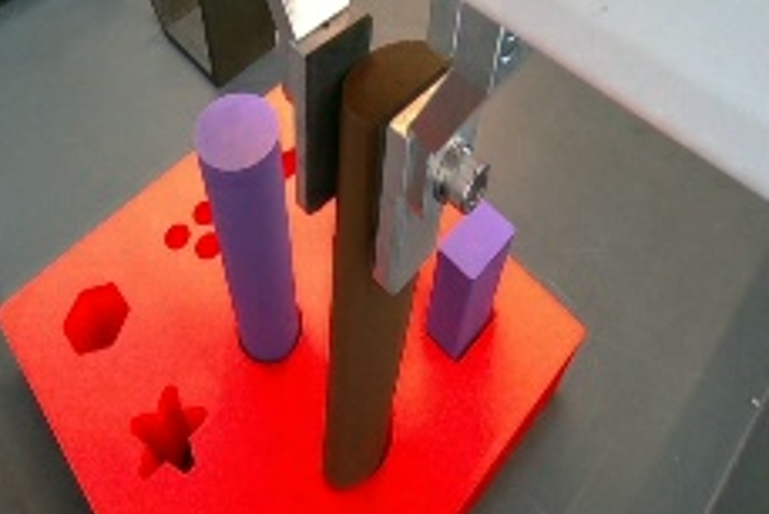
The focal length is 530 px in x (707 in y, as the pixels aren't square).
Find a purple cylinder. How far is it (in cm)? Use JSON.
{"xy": [236, 139], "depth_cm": 19.7}
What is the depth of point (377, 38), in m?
0.47
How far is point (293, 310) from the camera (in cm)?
26.3
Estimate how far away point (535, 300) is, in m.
0.29
